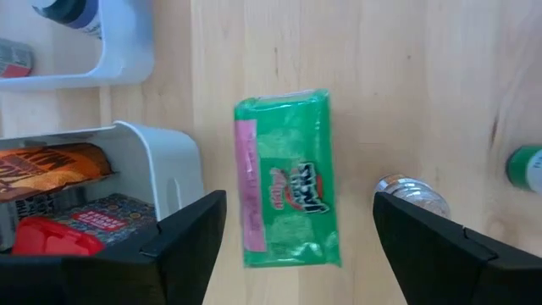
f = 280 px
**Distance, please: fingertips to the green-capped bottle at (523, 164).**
17.9 centimetres

